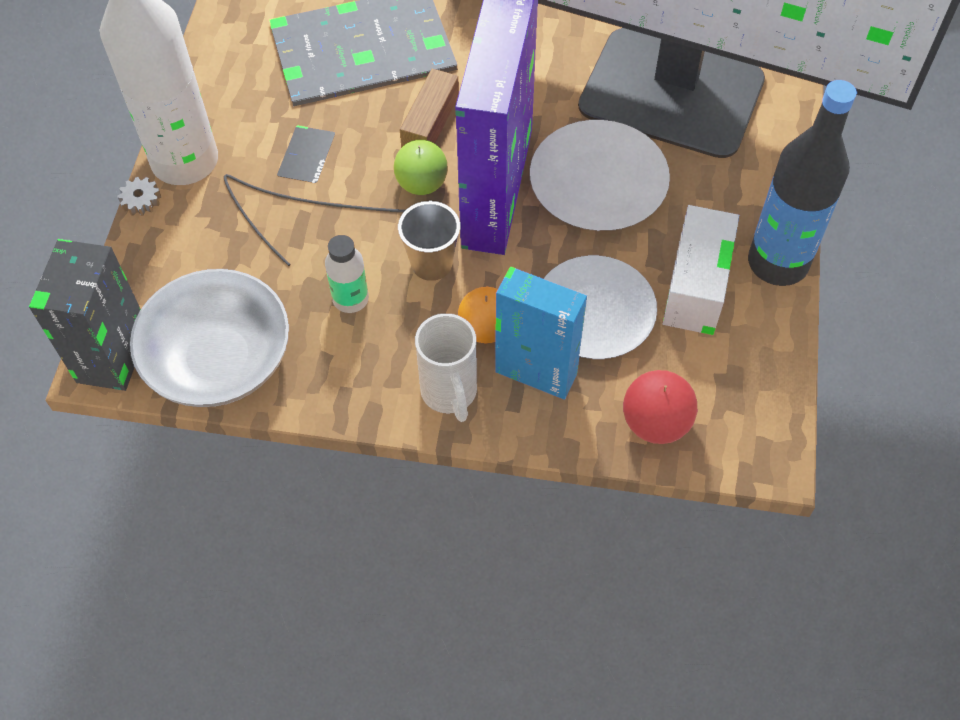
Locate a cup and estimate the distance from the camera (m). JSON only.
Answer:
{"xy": [429, 234], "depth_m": 1.469}

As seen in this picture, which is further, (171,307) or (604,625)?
(604,625)

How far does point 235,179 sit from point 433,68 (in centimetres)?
31.0

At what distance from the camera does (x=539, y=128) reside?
1584mm

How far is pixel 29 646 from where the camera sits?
2130 mm

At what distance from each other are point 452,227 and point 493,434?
258mm

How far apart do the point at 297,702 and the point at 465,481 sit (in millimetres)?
504

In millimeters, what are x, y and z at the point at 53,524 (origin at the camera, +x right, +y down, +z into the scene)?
(-795, 307, 2244)

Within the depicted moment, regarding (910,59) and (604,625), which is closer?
(910,59)

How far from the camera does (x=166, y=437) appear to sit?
7.650 ft

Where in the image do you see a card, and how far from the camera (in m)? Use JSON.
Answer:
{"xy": [306, 154], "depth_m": 1.564}

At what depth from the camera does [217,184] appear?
1.542 meters

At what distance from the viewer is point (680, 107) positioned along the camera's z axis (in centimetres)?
158.7

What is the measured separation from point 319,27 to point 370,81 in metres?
0.125

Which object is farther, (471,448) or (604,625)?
(604,625)

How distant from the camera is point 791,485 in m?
1.329

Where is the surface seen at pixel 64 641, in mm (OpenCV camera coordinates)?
(-737, 499, 2134)

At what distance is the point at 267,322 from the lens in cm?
141.9

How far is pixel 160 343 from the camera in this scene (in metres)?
1.408
